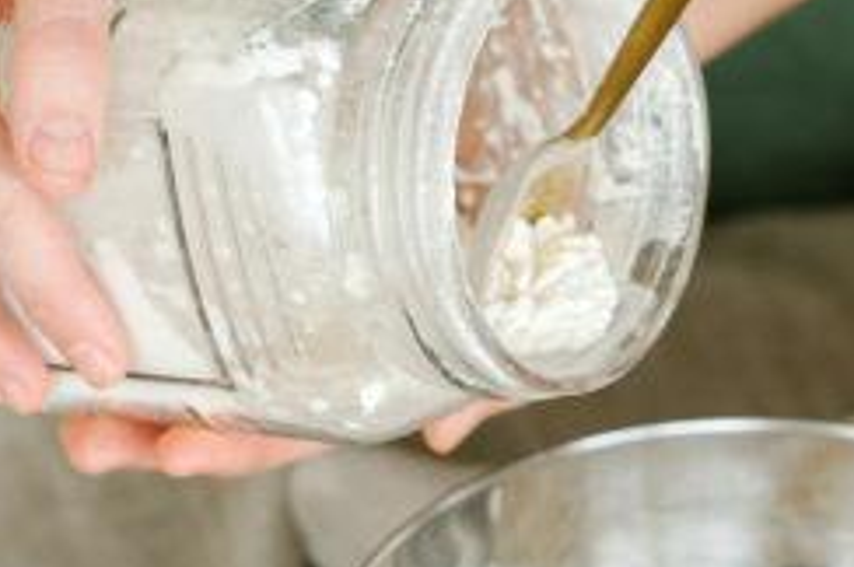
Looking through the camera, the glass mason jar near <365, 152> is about 0.976 metres away.
